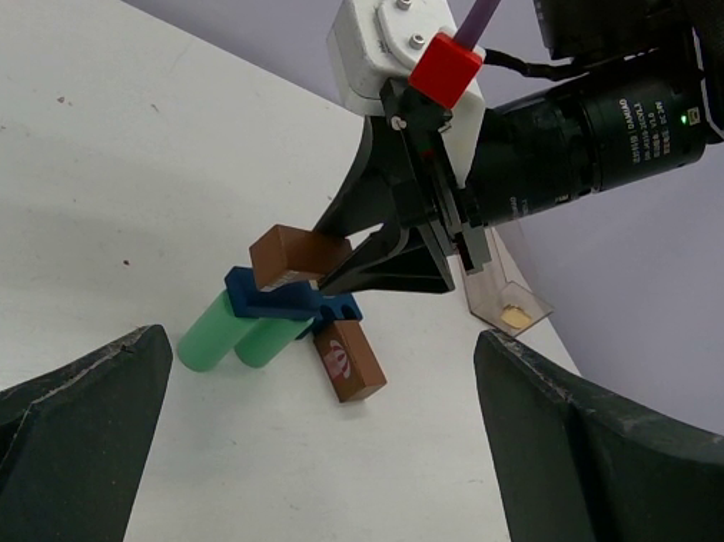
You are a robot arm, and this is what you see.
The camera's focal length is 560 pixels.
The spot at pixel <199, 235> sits forty-five centimetres from the camera.
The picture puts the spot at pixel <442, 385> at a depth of fifty-five centimetres.
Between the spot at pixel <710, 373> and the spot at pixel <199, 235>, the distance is sixty-eight centimetres.
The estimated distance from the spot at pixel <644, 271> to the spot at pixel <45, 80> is seventy-nine centimetres.
